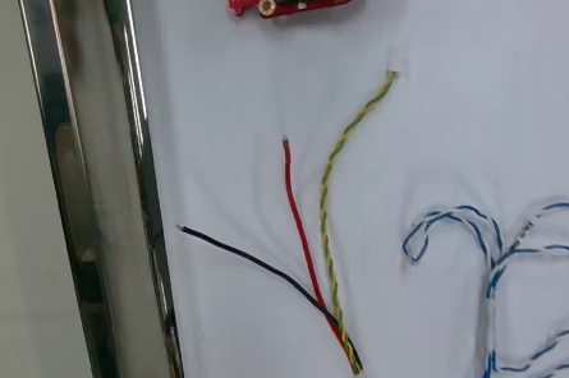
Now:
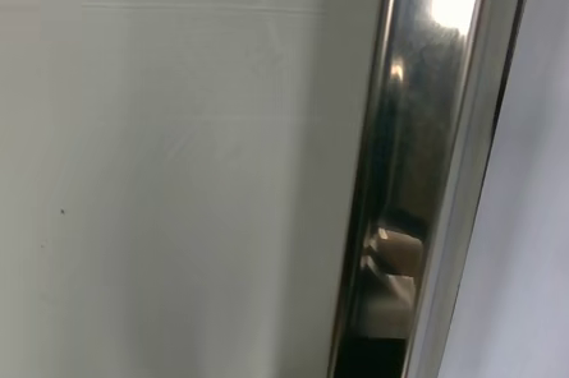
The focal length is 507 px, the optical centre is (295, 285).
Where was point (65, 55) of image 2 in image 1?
out of view
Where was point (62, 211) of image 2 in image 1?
out of view
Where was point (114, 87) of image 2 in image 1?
out of view
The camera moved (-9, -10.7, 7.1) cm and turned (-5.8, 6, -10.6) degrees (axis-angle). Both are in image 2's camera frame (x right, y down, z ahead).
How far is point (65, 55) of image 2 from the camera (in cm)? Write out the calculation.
In image 1: out of view, so can't triangulate
Depth by eye ≈ 9.2 cm
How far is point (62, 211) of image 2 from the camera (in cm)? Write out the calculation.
In image 1: out of view, so can't triangulate
Depth by eye ≈ 10.2 cm
